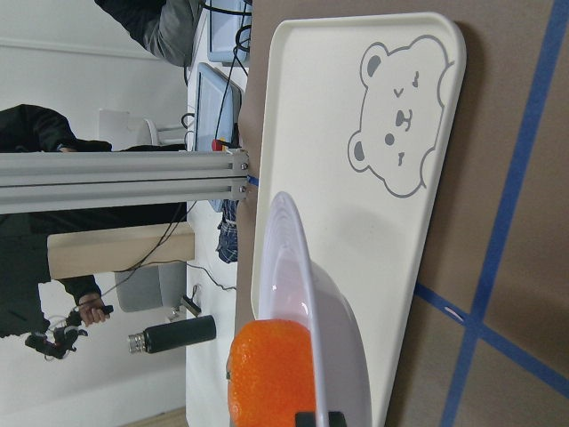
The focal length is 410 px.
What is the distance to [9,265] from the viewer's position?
3.489 feet

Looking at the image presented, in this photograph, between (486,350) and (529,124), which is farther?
(486,350)

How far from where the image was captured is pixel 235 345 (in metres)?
0.203

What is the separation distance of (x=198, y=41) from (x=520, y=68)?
0.953m

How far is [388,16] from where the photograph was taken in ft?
0.966

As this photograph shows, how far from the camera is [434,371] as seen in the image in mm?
300

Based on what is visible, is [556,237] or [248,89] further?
[248,89]

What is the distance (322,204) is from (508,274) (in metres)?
0.198

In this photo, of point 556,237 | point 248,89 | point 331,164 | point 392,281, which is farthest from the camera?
point 248,89

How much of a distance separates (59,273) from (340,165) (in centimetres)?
101.1

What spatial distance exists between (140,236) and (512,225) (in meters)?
1.109

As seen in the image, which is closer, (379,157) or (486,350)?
(486,350)

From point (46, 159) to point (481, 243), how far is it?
0.435 metres

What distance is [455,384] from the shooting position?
0.284 meters

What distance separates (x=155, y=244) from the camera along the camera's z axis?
1.211 meters

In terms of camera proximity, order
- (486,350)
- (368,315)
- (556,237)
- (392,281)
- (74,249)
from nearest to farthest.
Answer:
(556,237) < (486,350) < (392,281) < (368,315) < (74,249)

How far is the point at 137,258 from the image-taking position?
119.8 cm

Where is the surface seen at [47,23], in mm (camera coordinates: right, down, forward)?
(-1119, -887, 1923)

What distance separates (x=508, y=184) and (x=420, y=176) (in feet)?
0.216

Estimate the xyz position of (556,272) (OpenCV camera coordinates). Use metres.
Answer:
(0.144, 0.032, 0.219)

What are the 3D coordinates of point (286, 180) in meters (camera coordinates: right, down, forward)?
(0.001, -0.037, 0.472)

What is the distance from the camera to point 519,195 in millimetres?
233

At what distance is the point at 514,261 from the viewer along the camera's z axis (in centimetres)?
23.9
